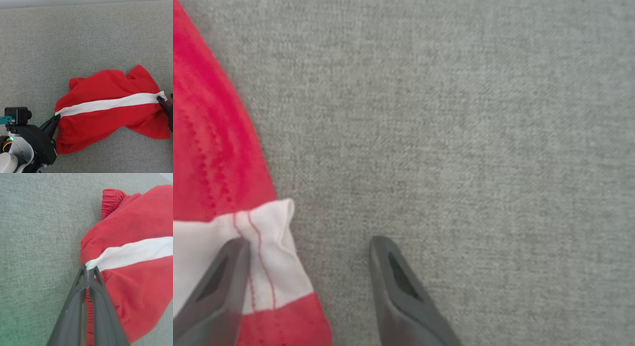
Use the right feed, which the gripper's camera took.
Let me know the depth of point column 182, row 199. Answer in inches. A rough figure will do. It's 4 in away.
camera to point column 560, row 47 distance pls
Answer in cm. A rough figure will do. It's about 13 cm away.
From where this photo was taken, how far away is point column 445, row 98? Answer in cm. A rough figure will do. Its depth is about 12 cm.
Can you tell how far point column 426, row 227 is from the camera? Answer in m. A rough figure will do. It's roughly 0.11 m from the lens.
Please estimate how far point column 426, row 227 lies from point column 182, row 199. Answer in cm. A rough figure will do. Approximately 7 cm.
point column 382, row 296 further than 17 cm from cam Nope.
